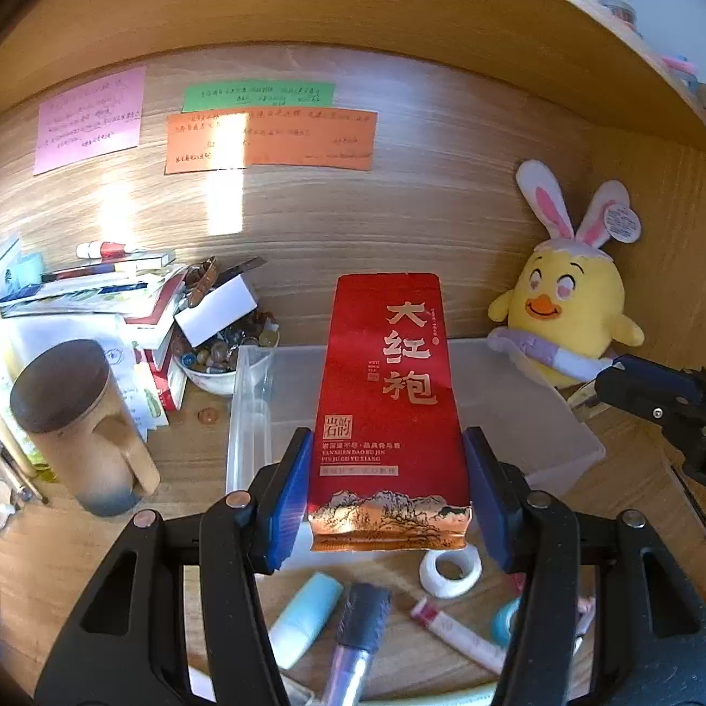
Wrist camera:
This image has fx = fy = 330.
- deeper object, the ceramic mug vs the yellow bunny-eared chick plush: the yellow bunny-eared chick plush
- the red tea pouch_width: 2.1 inches
- the red tea pouch depth: 4.1 inches
- the yellow bunny-eared chick plush at (563, 310) / the red tea pouch at (388, 484) distance: 12.1 inches
